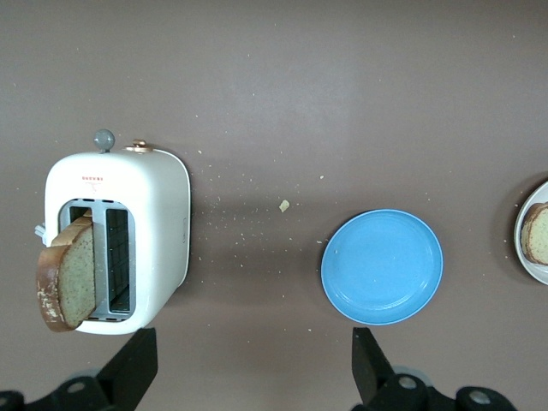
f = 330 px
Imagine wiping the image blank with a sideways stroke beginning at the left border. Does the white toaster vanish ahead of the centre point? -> yes
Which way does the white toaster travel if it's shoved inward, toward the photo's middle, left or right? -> right
